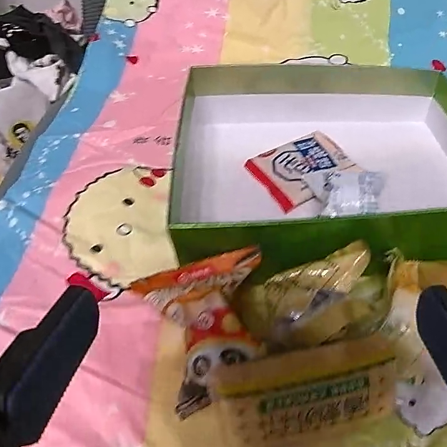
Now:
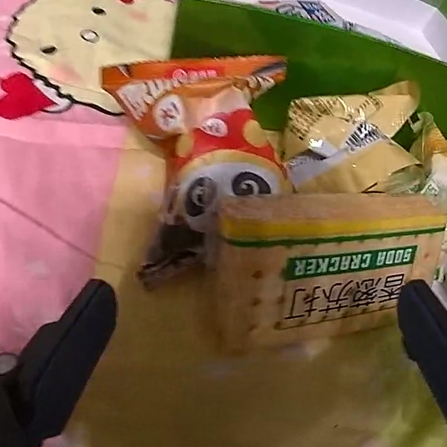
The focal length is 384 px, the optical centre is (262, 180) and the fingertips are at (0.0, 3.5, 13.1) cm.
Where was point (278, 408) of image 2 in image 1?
out of view
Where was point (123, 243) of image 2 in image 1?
[166, 388]
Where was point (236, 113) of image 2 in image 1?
[217, 310]
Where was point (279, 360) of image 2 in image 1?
out of view
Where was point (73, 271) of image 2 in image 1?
[135, 409]
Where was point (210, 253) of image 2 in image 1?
[213, 398]
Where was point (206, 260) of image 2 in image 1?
[213, 402]
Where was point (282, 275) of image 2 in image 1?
[259, 410]
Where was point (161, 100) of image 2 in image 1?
[168, 306]
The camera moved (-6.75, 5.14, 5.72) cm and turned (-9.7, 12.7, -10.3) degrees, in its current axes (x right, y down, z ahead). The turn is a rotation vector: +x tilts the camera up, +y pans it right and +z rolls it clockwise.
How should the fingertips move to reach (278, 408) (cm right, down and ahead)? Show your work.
In image 1: out of view, so can't triangulate
Depth ~ 12.3 cm
Right of the camera ~ 0.6 cm
Down from the camera ~ 8.4 cm
From the fingertips = (right, down, depth) - fingertips = (0.6, 8.4, 12.3) - (0.0, 3.5, 13.1) = (0.6, 4.9, -0.8) cm
Is that point where the fingertips would close? no
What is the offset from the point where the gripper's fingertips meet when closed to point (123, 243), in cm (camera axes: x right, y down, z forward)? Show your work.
In image 1: (166, 388)
Lens distortion: too large to triangulate
Depth ~ 14.6 cm
Right of the camera ~ -5.6 cm
Down from the camera ~ 2.5 cm
From the fingertips = (right, down, depth) - fingertips = (-5.6, 2.5, 14.6) - (0.0, 3.5, 13.1) = (-5.6, -1.0, 1.5) cm
Is that point where the fingertips would close? no
